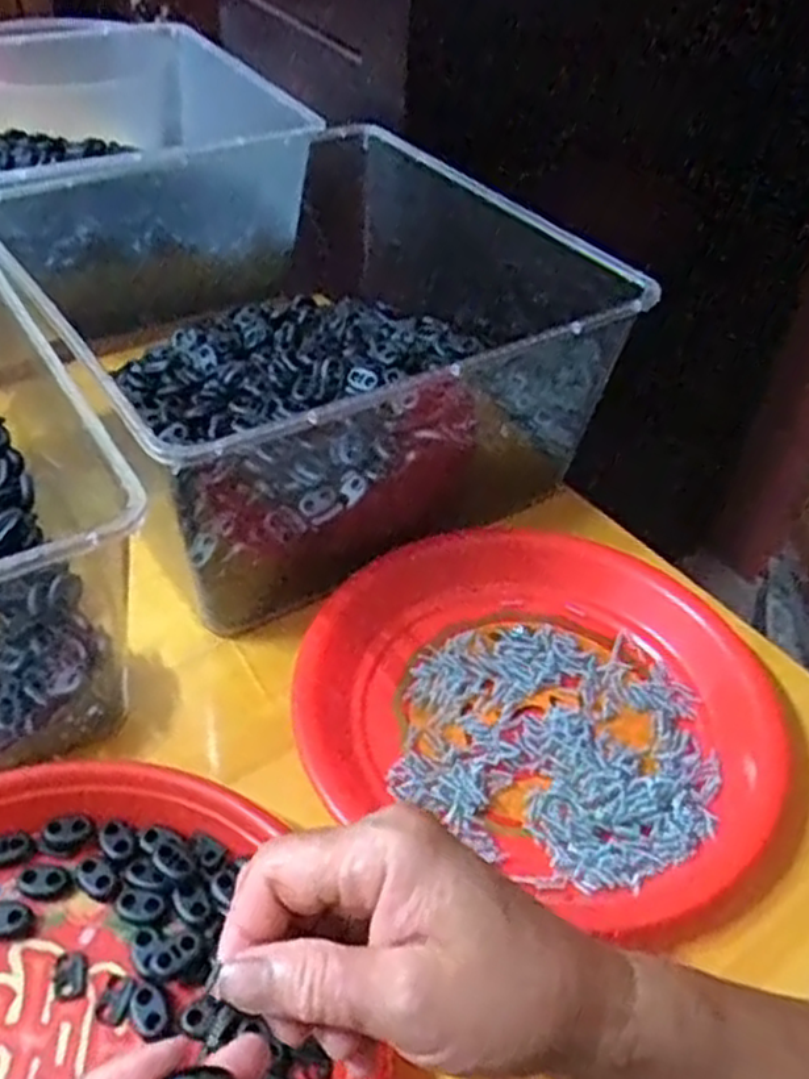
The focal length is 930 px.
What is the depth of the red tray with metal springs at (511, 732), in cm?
46.5
